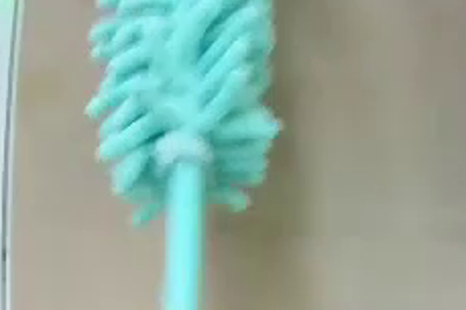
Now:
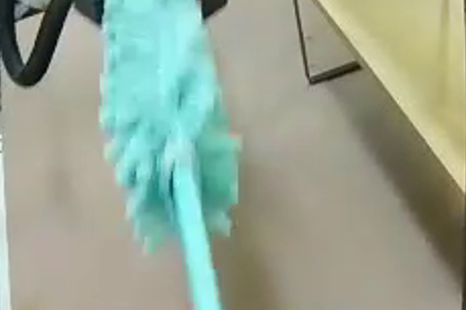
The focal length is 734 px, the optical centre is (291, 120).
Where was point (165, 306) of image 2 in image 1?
hidden
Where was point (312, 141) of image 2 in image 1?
out of view
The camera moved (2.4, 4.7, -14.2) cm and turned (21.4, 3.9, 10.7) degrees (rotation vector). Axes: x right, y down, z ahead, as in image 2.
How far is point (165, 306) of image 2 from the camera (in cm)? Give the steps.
In image 1: hidden, so can't triangulate
Estimated depth: about 67.9 cm
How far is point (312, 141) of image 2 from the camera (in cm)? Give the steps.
In image 1: out of view, so can't triangulate
Estimated depth: about 82.0 cm
